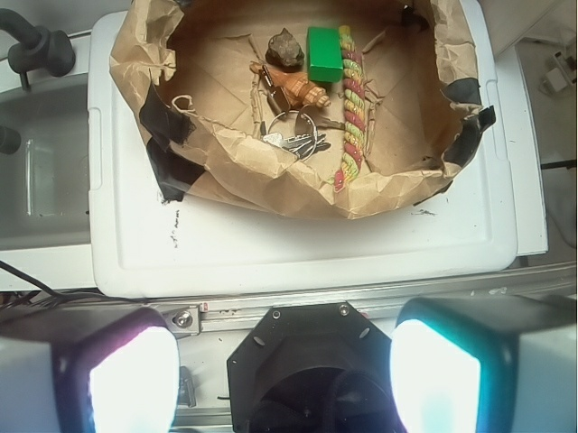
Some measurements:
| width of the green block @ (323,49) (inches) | 1 |
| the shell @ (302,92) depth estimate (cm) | 27 |
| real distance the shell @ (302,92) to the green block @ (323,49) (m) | 0.04 |
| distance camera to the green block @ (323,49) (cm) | 26 |
